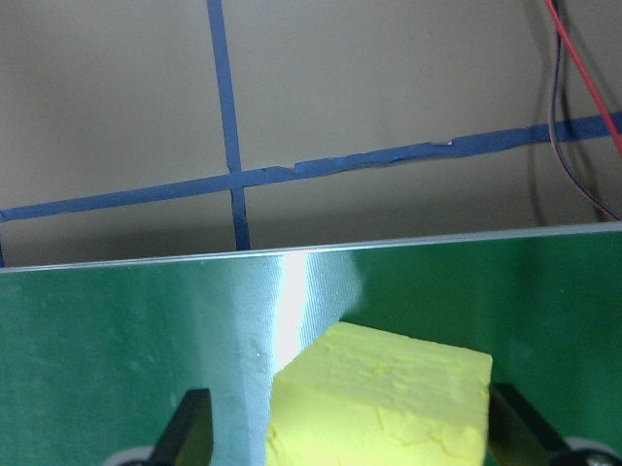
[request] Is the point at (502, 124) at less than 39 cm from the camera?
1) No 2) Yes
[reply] 2
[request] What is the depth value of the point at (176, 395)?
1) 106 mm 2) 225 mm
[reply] 2
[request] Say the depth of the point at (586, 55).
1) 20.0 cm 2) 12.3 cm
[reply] 1
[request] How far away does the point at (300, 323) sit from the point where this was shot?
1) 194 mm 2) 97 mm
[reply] 1
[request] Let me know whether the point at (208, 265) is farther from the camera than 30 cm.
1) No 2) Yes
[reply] 1
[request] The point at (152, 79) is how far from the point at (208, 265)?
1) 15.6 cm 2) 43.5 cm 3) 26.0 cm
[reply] 1
